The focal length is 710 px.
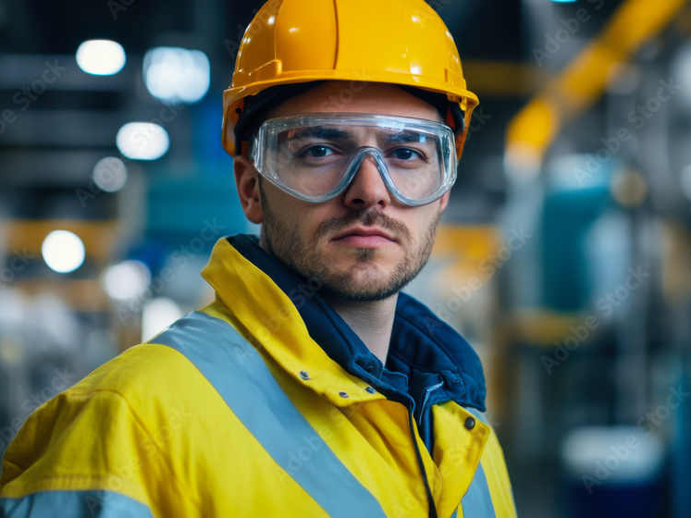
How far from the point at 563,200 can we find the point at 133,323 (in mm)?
3261

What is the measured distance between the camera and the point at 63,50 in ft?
22.5

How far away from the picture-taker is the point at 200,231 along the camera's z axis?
179 inches

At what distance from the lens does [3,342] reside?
291 inches

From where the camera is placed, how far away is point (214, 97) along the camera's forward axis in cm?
536

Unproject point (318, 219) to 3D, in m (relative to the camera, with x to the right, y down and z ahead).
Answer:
(-0.05, -0.08, 1.41)

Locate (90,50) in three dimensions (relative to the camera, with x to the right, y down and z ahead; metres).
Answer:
(-2.39, -1.96, 6.77)

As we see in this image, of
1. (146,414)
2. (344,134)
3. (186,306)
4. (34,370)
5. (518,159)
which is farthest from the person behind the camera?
(34,370)

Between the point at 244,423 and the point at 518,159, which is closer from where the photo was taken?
the point at 244,423

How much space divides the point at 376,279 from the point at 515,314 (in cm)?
413

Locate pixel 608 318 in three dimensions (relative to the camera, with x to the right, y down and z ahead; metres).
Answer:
(1.83, 0.42, 4.89)

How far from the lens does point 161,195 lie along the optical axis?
4659mm

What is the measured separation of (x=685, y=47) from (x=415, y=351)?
378 cm

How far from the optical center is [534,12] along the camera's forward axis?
18.2 ft

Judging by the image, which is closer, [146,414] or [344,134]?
[146,414]

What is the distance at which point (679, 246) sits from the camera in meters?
4.39

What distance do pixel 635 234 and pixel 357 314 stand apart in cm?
380

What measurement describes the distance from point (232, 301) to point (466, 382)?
566 mm

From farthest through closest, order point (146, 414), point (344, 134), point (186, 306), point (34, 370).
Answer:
1. point (34, 370)
2. point (186, 306)
3. point (344, 134)
4. point (146, 414)

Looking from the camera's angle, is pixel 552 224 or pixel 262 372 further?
pixel 552 224

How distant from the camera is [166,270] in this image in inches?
184

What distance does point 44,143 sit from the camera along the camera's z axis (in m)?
9.23

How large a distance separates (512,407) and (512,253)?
4.06 feet
